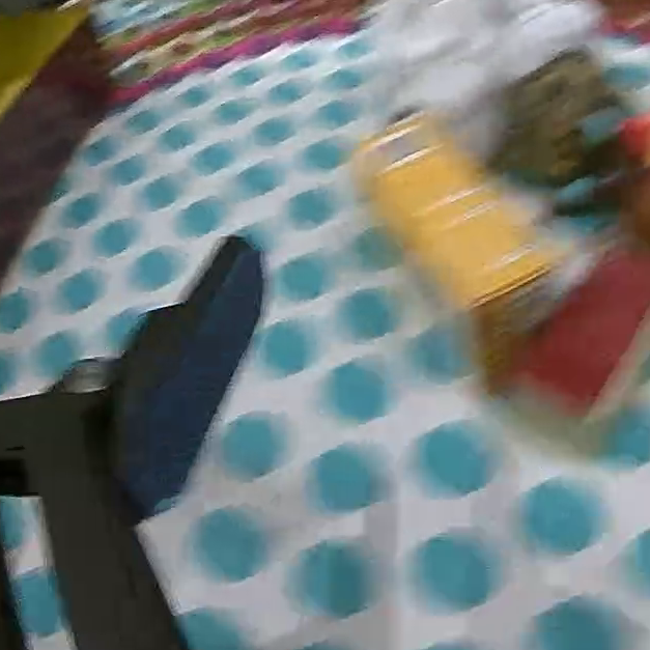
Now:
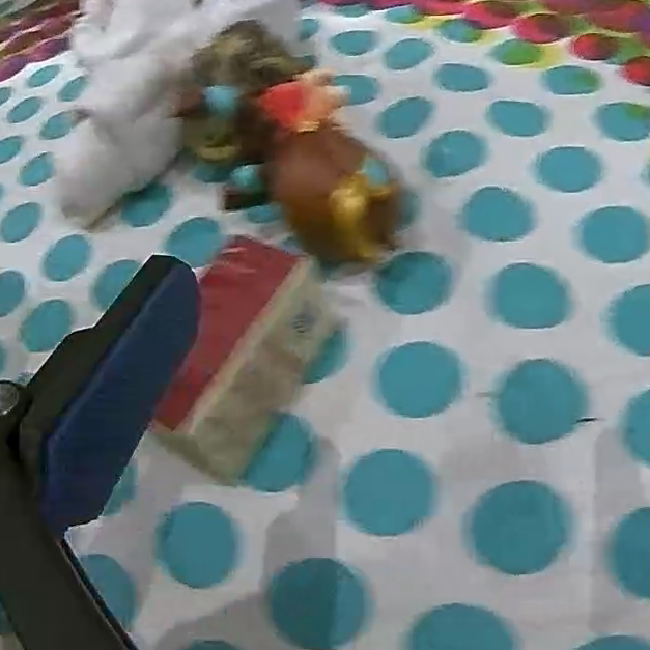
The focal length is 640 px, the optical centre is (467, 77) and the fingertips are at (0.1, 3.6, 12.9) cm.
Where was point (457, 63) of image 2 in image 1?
out of view
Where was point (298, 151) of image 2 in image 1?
out of view
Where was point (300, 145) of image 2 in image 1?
out of view
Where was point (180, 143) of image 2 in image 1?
[499, 149]
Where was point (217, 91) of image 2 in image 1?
[584, 117]
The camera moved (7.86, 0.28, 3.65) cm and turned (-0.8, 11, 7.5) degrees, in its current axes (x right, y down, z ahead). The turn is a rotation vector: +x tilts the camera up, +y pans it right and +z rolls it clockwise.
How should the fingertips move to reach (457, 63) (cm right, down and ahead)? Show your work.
Same point in image 1: out of view, so can't triangulate
Depth by eye ≈ 28.4 cm
Right of the camera = (x - centre x) × depth / focal length = (457 - 467) × 28.4 / 640 = -0.4 cm
Down from the camera = (y - centre y) × depth / focal length = (63 - 77) × 28.4 / 640 = -0.6 cm
From the fingertips = (right, down, depth) - fingertips = (-0.4, -0.6, 28.4) - (0.1, 3.6, 12.9) = (-0.5, -4.2, 15.5) cm
Would the fingertips close on that exact spot? no
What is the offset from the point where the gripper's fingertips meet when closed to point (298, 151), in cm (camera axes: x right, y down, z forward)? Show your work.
Same point in image 1: out of view, so can't triangulate
Depth by eye ≈ 18.2 cm
Right of the camera ≈ -5.0 cm
Down from the camera ≈ 2.2 cm
From the fingertips = (right, down, depth) - fingertips = (-5.0, 2.2, 18.2) - (0.1, 3.6, 12.9) = (-5.1, -1.4, 5.3) cm
Would the fingertips close on that exact spot? no
